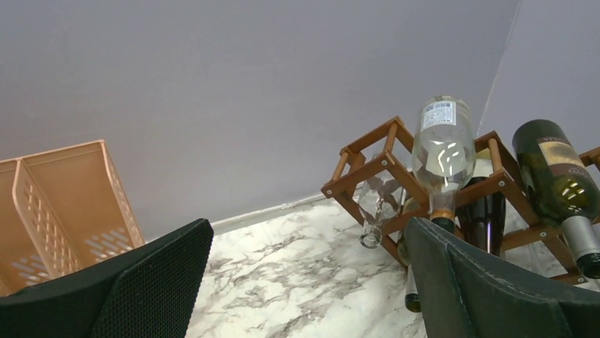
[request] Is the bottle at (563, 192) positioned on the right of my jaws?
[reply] yep
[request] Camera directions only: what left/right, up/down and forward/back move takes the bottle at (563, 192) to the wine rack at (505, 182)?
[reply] 4.9 centimetres to the left, then 1.2 centimetres up, then 3.9 centimetres forward
